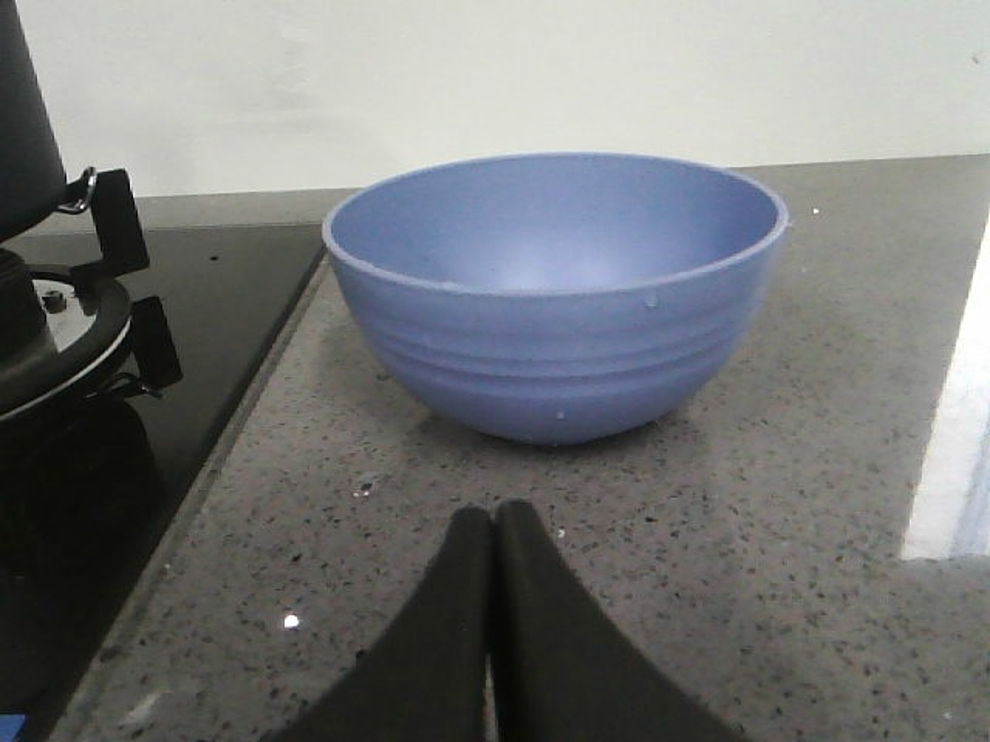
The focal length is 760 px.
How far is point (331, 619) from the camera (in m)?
0.194
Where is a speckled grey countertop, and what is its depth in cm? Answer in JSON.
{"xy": [774, 524], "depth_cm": 21.8}
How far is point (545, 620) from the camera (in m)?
0.080
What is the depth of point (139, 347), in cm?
32.8
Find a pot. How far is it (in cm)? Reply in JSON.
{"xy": [23, 115], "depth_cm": 28.3}
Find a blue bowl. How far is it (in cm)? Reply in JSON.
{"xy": [553, 294], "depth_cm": 18.6}
